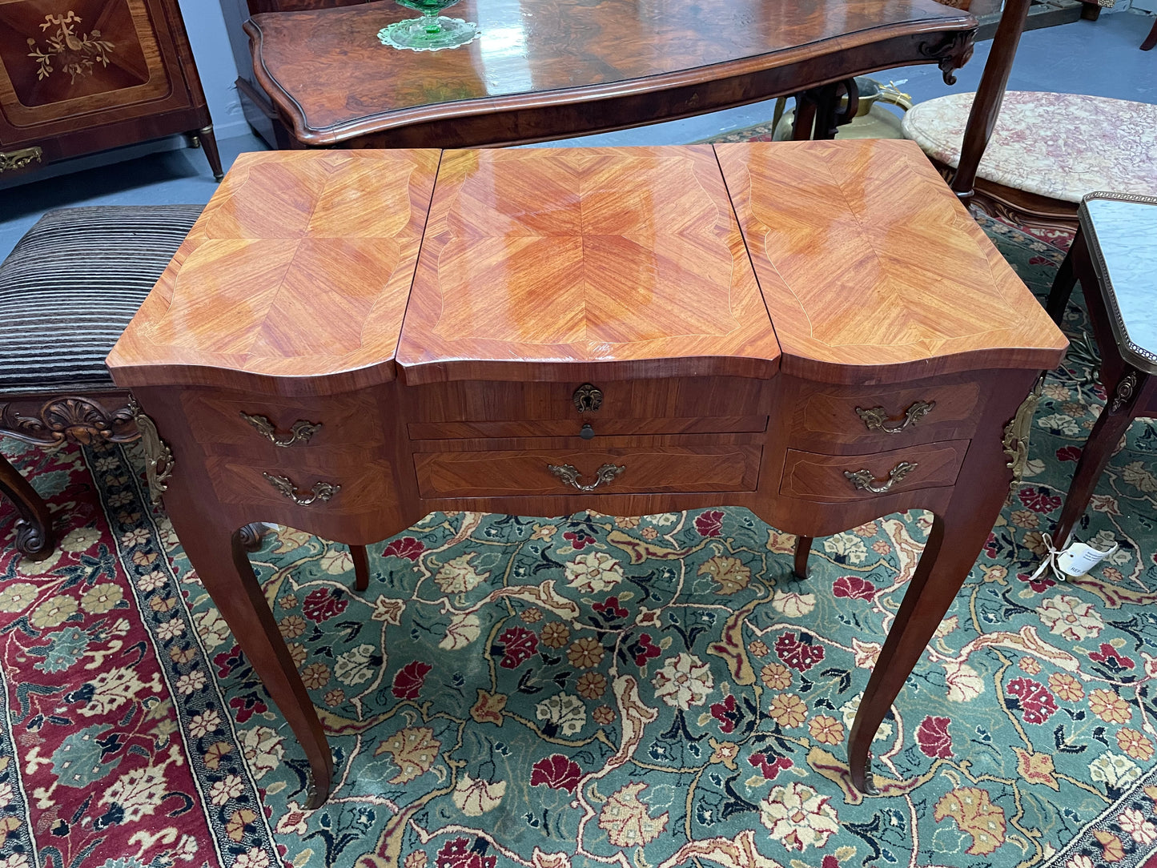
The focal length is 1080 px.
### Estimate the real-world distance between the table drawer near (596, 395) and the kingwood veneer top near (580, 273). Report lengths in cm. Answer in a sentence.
The distance is about 14.9 cm.

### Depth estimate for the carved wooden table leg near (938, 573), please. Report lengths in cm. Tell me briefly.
Roughly 118.7 cm.

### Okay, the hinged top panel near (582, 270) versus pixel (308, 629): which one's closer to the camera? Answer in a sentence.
I'd say the hinged top panel near (582, 270).

